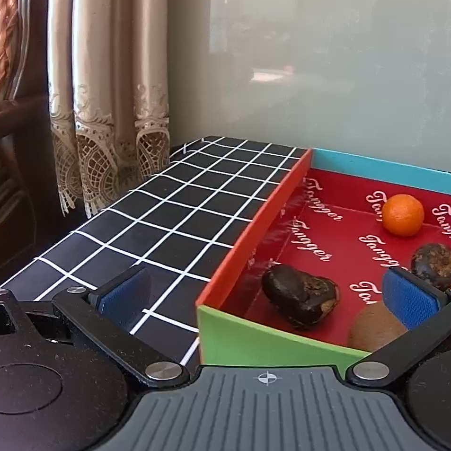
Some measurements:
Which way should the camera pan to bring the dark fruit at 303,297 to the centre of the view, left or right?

right

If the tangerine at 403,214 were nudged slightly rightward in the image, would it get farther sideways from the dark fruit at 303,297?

yes

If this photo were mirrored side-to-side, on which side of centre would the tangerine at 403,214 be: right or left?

left

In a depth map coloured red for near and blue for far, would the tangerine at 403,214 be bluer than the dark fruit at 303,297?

yes

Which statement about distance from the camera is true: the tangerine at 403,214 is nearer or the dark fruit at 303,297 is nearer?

the dark fruit is nearer

